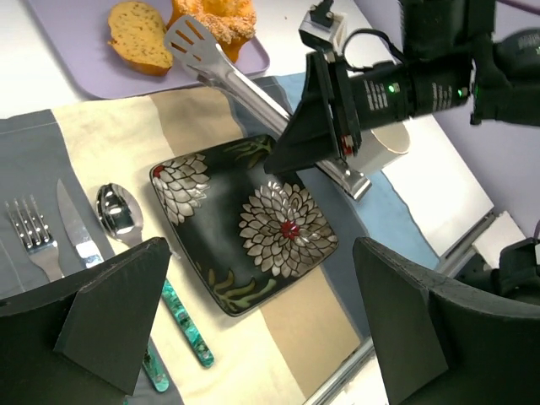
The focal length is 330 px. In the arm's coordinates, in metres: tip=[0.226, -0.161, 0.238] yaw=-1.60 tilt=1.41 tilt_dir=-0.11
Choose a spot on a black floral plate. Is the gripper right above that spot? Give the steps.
Black floral plate: pixel (251, 231)
Going straight down, the gripper lands at: (168, 320)
Gap right in the picture: about 0.085 m
Gap up in the picture: about 0.113 m
Picture right, in the arm's axes = (cos(yaw), sin(yaw)) = (cos(-1.60), sin(-1.60)) = (-0.029, -1.000)
Picture up, in the arm's axes = (-sin(yaw), cos(yaw)) = (1.000, -0.029)
Move = gap right * picture right + gap up * picture up = 0.085 * (-0.029, -1.000) + 0.113 * (1.000, -0.029) = (0.111, -0.088) m
Goal = tip + move = (0.226, -0.161) + (0.111, -0.088) = (0.337, -0.249) m
Distance to move = sqrt(0.111^2 + (-0.088)^2) = 0.142 m
Lined up (within 0.02 m)? 0.142 >= 0.02, so no
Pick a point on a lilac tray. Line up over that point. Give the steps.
Lilac tray: pixel (73, 24)
Going straight down, the gripper lands at: (168, 320)
Gap right in the picture: about -0.172 m
Gap up in the picture: about 0.349 m
Picture right, in the arm's axes = (cos(yaw), sin(yaw)) = (cos(-1.60), sin(-1.60)) = (-0.029, -1.000)
Picture up, in the arm's axes = (-sin(yaw), cos(yaw)) = (1.000, -0.029)
Move = gap right * picture right + gap up * picture up = -0.172 * (-0.029, -1.000) + 0.349 * (1.000, -0.029) = (0.354, 0.162) m
Goal = tip + move = (0.226, -0.161) + (0.354, 0.162) = (0.580, 0.001) m
Distance to move = sqrt(0.354^2 + 0.162^2) = 0.389 m
Lined up already (within 0.02 m)? 0.389 >= 0.02, so no
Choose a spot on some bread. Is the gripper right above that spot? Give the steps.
Bread: pixel (136, 23)
Going straight down, the gripper lands at: (168, 320)
Gap right in the picture: about -0.103 m
Gap up in the picture: about 0.368 m
Picture right, in the arm's axes = (cos(yaw), sin(yaw)) = (cos(-1.60), sin(-1.60)) = (-0.029, -1.000)
Picture up, in the arm's axes = (-sin(yaw), cos(yaw)) = (1.000, -0.029)
Move = gap right * picture right + gap up * picture up = -0.103 * (-0.029, -1.000) + 0.368 * (1.000, -0.029) = (0.371, 0.092) m
Goal = tip + move = (0.226, -0.161) + (0.371, 0.092) = (0.597, -0.069) m
Distance to move = sqrt(0.371^2 + 0.092^2) = 0.382 m
Lined up (within 0.02 m)? 0.382 >= 0.02, so no
